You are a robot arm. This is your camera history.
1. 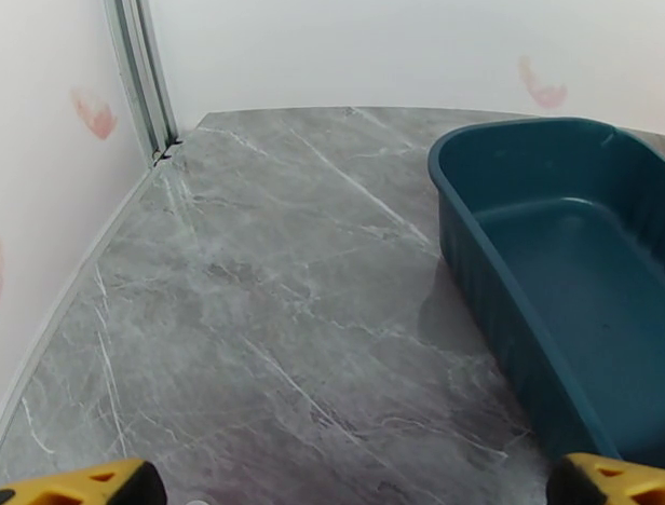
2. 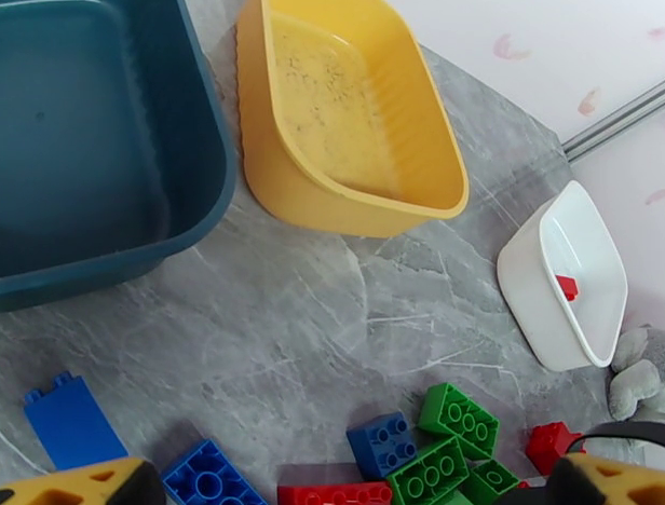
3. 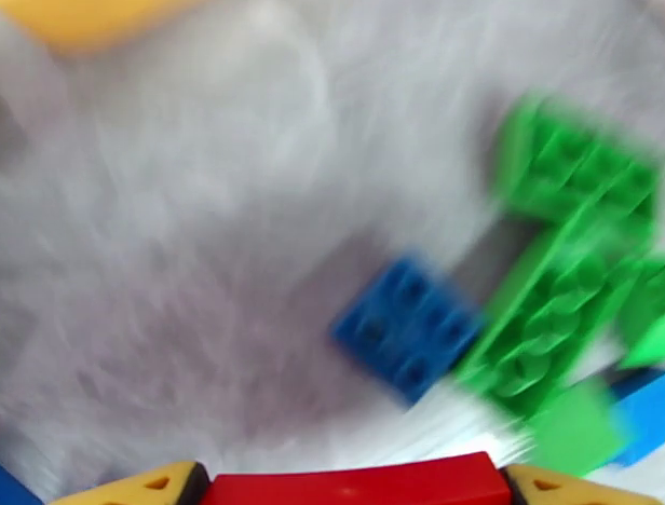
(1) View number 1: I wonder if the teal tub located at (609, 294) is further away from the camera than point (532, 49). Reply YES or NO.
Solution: NO.
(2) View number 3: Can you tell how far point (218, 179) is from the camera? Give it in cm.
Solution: 13.8 cm or so.
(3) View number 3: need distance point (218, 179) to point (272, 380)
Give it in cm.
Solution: Roughly 6.4 cm in a straight line.
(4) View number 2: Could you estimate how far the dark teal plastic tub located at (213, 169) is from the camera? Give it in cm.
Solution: Roughly 20.9 cm.
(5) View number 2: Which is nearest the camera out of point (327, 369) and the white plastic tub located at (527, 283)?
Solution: Point (327, 369) is closer to the camera.
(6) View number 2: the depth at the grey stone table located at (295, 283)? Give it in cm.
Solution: Somewhere near 28.0 cm.
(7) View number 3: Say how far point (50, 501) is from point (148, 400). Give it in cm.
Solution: approx 6.8 cm
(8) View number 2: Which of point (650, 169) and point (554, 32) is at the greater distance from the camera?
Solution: point (650, 169)
